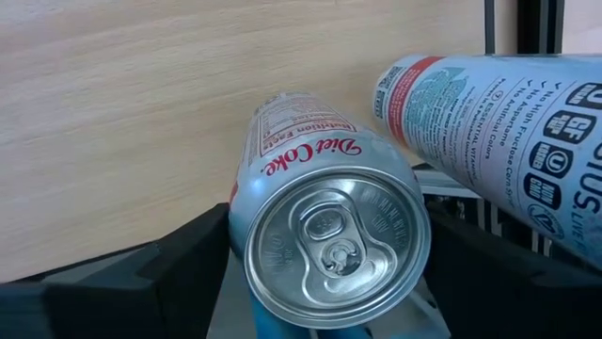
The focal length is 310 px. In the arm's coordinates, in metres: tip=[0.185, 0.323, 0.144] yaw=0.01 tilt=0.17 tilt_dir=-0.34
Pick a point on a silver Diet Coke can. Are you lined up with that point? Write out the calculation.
Silver Diet Coke can: at (331, 229)
Going straight down, the gripper lands at: (327, 221)
Gap right in the image: about -0.005 m
Gap up in the image: about 0.011 m (measured parallel to the ground, though from here the point appears below the landing spot)
Image right, in the arm's axes = (cos(yaw), sin(yaw)) = (cos(0.01), sin(0.01)) = (1.000, 0.010)
Image up, in the arm's axes = (-sin(yaw), cos(yaw)) = (-0.010, 1.000)
Move = gap right * image right + gap up * image up = -0.005 * (1.000, 0.010) + 0.011 * (-0.010, 1.000) = (-0.005, 0.011) m
New position = tip + move = (0.185, 0.323) + (-0.005, 0.011) = (0.180, 0.334) m
Length of the move = sqrt((-0.005)^2 + 0.011^2) = 0.012 m
Lined up (within 0.02 m)? 0.012 < 0.02, so yes
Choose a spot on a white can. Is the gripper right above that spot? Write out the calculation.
White can: at (496, 117)
Going straight down, the gripper lands at: (327, 221)
Gap right in the image: about 0.051 m
Gap up in the image: about 0.037 m
Image right, in the arm's axes = (cos(yaw), sin(yaw)) = (cos(0.01), sin(0.01)) = (1.000, 0.010)
Image up, in the arm's axes = (-sin(yaw), cos(yaw)) = (-0.010, 1.000)
Move = gap right * image right + gap up * image up = 0.051 * (1.000, 0.010) + 0.037 * (-0.010, 1.000) = (0.051, 0.038) m
New position = tip + move = (0.185, 0.323) + (0.051, 0.038) = (0.236, 0.361) m
Length of the move = sqrt(0.051^2 + 0.038^2) = 0.064 m
Lined up (within 0.02 m)? 0.064 >= 0.02, so no
